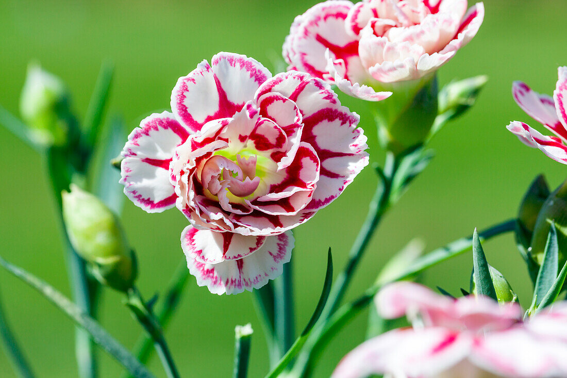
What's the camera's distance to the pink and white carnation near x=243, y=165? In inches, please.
Roughly 6.3 in.
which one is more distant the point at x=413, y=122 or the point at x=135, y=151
The point at x=413, y=122 is further.
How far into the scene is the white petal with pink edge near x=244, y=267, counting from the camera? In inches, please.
The white petal with pink edge near x=244, y=267 sits about 6.0 in away.
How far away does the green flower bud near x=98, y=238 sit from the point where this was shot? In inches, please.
6.6 in from the camera.
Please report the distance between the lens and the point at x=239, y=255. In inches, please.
It's 5.9 in away.
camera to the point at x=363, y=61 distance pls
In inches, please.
6.7 in.
